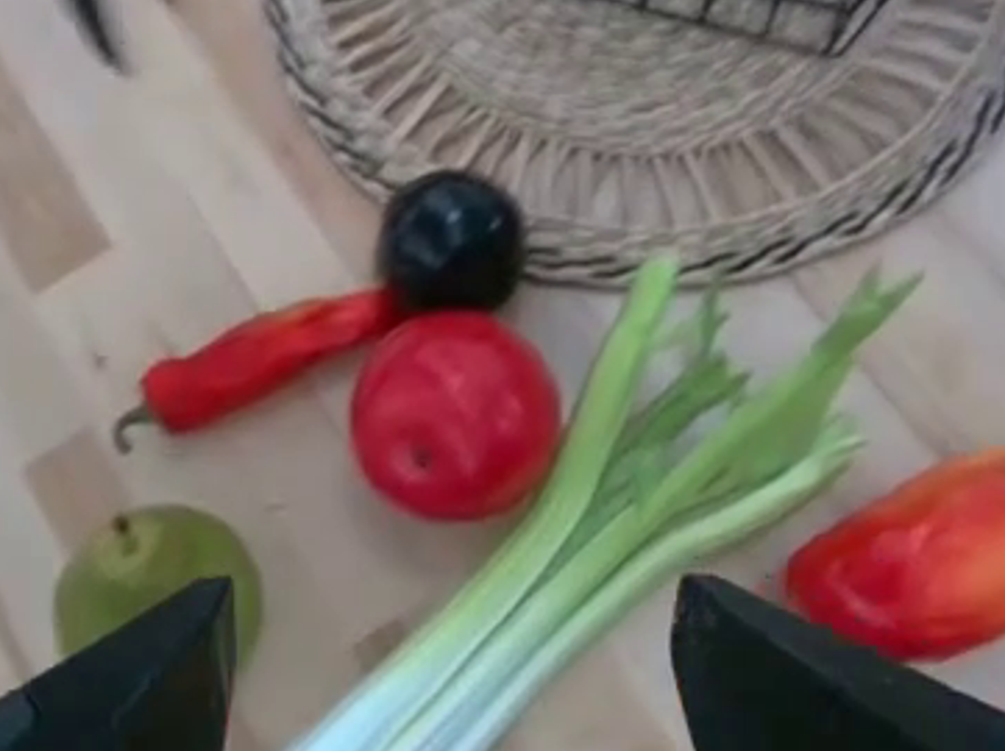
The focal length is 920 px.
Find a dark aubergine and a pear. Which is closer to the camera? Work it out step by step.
Dark aubergine: at (455, 223), depth ~ 36.0 cm
Pear: at (162, 549), depth ~ 31.2 cm
Compare the depths: 31.2 < 36.0
Closer to the camera: pear
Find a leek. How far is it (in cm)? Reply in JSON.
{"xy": [652, 499], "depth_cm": 34.0}
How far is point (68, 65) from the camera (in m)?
0.478
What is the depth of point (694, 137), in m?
0.412
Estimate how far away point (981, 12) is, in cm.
40.5
